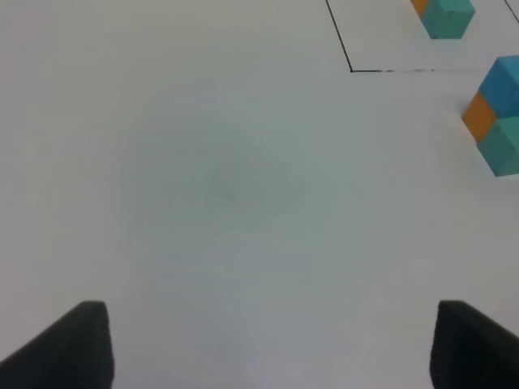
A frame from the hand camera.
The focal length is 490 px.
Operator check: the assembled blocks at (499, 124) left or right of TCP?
Right.

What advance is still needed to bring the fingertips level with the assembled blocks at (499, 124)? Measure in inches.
13.3 inches.

